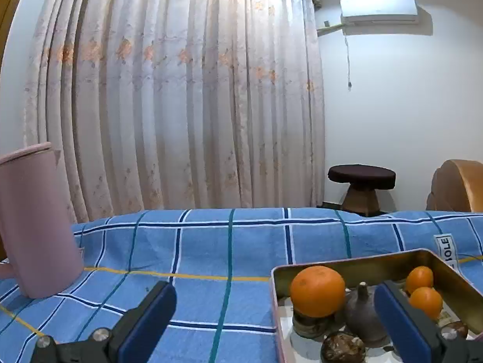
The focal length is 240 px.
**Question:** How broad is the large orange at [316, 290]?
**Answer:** Approximately 48 mm.

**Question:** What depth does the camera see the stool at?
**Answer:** Approximately 1813 mm.

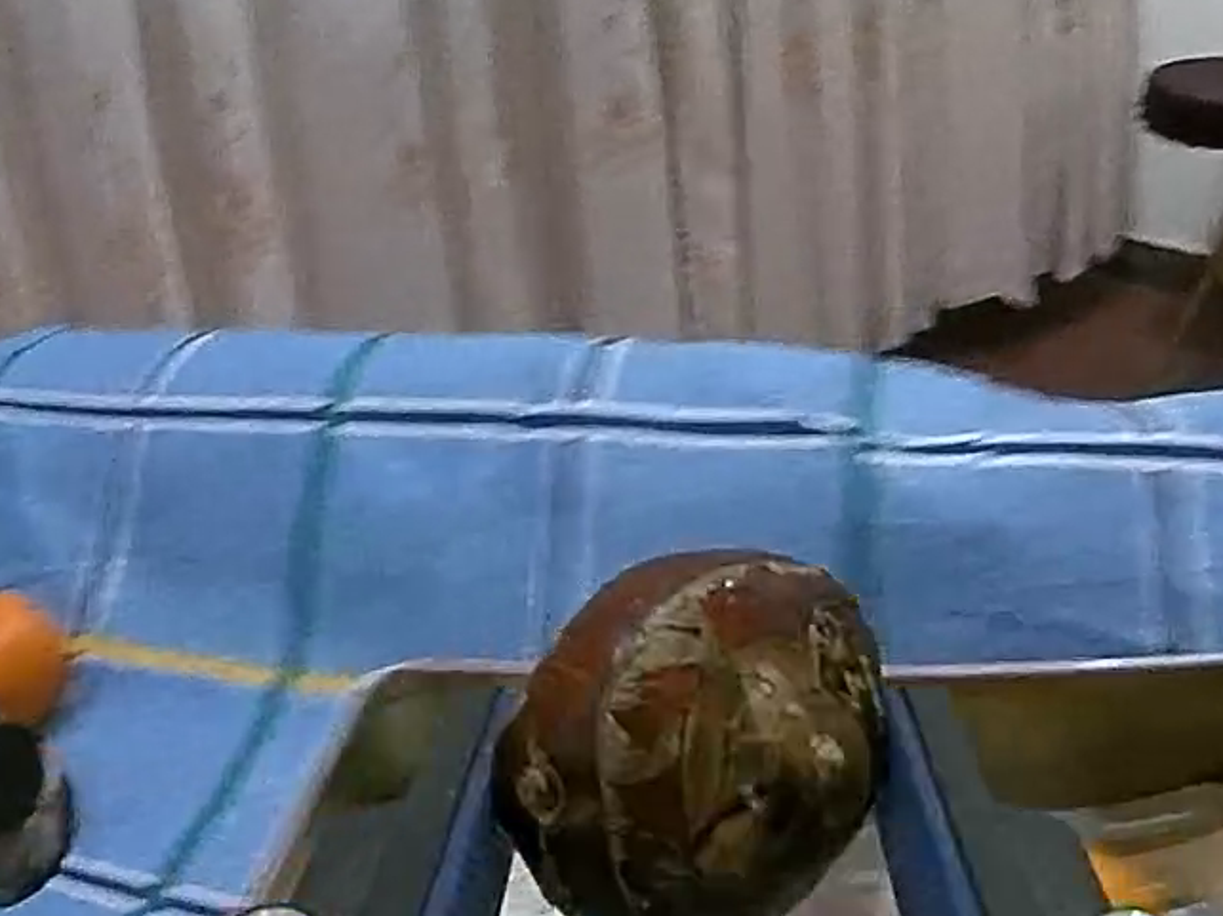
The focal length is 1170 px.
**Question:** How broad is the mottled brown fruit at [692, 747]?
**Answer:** Approximately 42 mm.

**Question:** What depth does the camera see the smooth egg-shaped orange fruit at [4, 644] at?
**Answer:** Approximately 283 mm.

